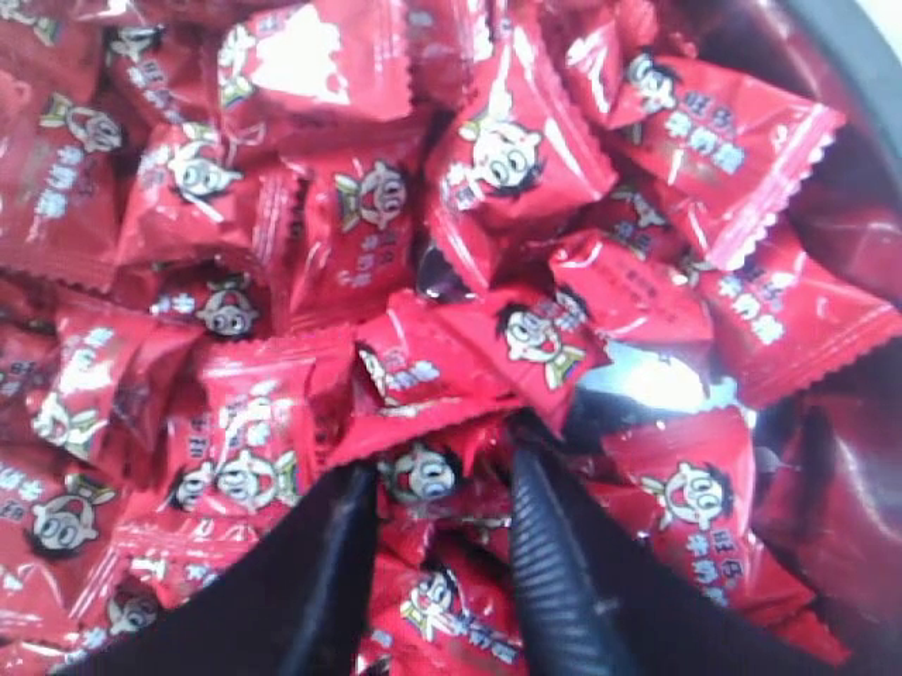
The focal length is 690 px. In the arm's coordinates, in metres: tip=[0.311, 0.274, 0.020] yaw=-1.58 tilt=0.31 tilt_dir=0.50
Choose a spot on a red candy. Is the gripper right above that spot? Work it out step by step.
Red candy: pixel (791, 323)
Spot straight below the gripper: (445, 492)
Error right in the image ≈ 0.059 m
Error up in the image ≈ 0.030 m
Image right, in the arm's axes = (cos(yaw), sin(yaw)) = (cos(-1.58), sin(-1.58)) = (-0.009, -1.000)
Image up, in the arm's axes = (-sin(yaw), cos(yaw)) = (1.000, -0.009)
Move = error right * image right + error up * image up = 0.059 * (-0.009, -1.000) + 0.030 * (1.000, -0.009) = (0.029, -0.059) m
Target = tip + move = (0.311, 0.274) + (0.029, -0.059) = (0.340, 0.215) m
Distance to move = sqrt(0.029^2 + (-0.059)^2) = 0.066 m
Lined up (within 0.02 m)? 0.066 >= 0.02, so no
